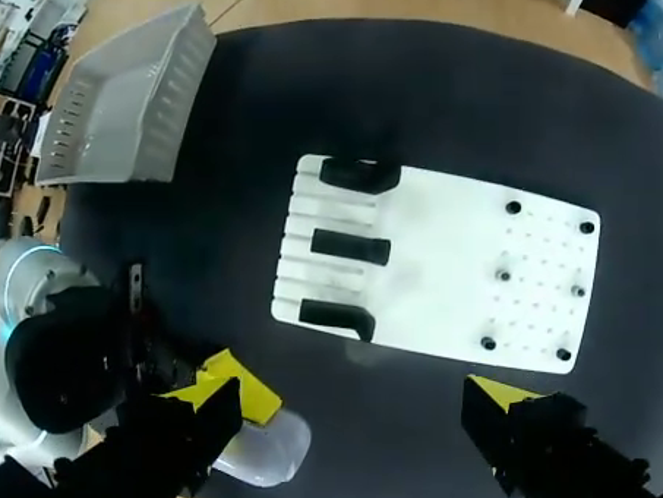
> What is the Euclidean distance between the spot at [344, 62] and the spot at [315, 218], in mm?
175 millimetres
> Length of the straight line joining the spot at [414, 218] and the spot at [521, 358], in mm?
159 millimetres
> How far is the spot at [315, 218] from where the picture was taken, in mm?
278 millimetres
> How distant is the spot at [311, 221] from the spot at [549, 138], in mm?
245 millimetres
> Tell me the distance from the camera to the spot at [344, 62]. (in mm)
288 millimetres
> What's the distance from my viewpoint to the spot at [549, 138], in mm?
230 millimetres
